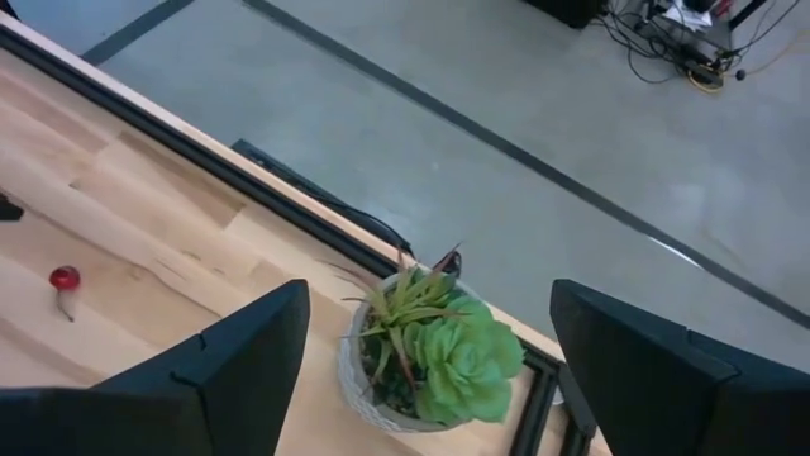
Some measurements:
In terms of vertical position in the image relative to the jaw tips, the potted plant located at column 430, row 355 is further down.
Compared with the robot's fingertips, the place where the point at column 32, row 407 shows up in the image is lower.
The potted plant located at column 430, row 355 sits 209 millimetres from the gripper's fingertips.
